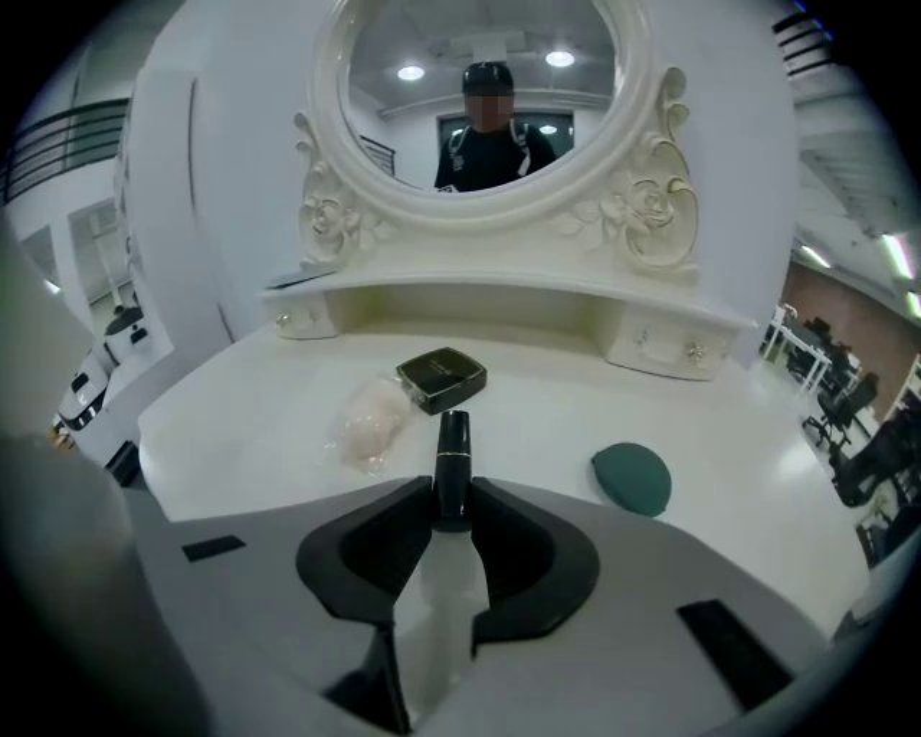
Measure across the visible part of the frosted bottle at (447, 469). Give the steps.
Real span: about 2.0 cm
Edges: (435, 469), (471, 469)
Span in pixels = 471 - 435 = 36 px
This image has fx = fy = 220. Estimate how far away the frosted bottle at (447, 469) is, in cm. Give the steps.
Distance = focal length * real span / span in pixels = 220 * 2.0 / 36 = 12.2 cm
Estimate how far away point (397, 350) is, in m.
0.275
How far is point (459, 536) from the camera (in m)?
0.111
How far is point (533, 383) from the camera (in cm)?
20.6
